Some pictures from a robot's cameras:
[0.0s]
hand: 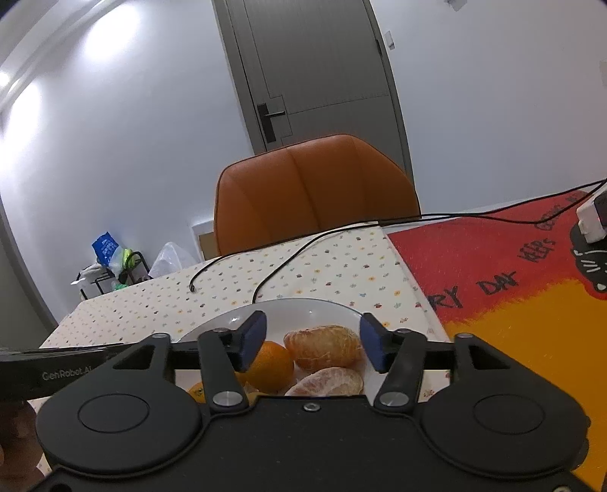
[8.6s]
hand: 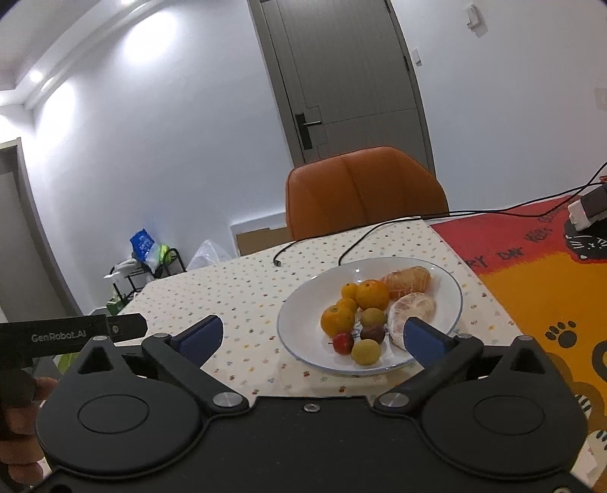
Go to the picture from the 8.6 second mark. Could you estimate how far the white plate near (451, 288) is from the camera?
Around 28.9 cm.

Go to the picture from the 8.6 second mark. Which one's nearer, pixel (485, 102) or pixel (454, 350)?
It's pixel (454, 350).

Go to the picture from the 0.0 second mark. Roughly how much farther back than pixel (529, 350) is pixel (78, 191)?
138.2 cm farther.

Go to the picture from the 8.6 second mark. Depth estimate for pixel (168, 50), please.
That's 142.7 cm.

